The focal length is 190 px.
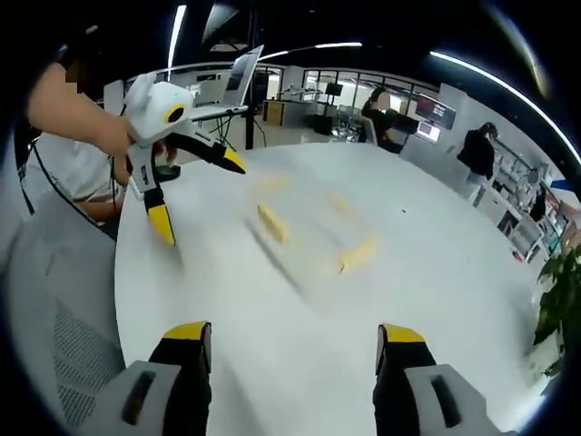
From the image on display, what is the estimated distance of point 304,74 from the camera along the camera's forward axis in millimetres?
4224

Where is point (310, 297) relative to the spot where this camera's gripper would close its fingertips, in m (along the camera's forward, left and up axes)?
(0.095, -0.010, -0.023)

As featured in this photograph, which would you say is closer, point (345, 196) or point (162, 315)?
point (162, 315)

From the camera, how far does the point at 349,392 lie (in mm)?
136

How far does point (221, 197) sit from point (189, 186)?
0.109 meters

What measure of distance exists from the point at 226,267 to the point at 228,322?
0.256 ft

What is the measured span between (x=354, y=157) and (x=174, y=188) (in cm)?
61.3

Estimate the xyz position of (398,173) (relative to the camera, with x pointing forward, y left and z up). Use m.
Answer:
(0.609, -0.393, 0.218)

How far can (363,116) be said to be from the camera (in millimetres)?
1652

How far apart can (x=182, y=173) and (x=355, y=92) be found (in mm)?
5338

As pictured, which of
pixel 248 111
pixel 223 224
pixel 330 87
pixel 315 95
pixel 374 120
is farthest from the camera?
pixel 315 95

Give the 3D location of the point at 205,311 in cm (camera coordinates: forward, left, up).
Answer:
(19.2, 10.0, -9.1)

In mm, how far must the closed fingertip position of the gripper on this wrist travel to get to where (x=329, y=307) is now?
99

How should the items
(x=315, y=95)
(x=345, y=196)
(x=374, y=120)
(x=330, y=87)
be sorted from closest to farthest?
(x=345, y=196)
(x=374, y=120)
(x=330, y=87)
(x=315, y=95)

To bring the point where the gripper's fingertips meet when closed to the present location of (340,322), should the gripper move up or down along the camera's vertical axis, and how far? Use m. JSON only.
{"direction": "down", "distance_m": 0.048}

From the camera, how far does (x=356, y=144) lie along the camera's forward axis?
837mm

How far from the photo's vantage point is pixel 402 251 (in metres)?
0.299

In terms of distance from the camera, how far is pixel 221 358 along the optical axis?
0.155 m

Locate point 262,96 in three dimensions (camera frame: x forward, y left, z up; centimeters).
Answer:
(443.8, 83.8, 389.9)

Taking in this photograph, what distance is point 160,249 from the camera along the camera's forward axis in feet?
0.817

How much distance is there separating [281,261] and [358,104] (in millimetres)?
5336

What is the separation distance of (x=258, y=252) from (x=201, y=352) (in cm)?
20.3

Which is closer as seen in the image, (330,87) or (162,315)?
(162,315)

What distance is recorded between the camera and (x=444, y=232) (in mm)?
359

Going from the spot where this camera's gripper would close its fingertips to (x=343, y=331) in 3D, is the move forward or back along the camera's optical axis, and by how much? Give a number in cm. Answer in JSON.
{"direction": "forward", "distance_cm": 6.4}

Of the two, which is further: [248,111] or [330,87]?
[330,87]

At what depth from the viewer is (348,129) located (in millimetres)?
3995
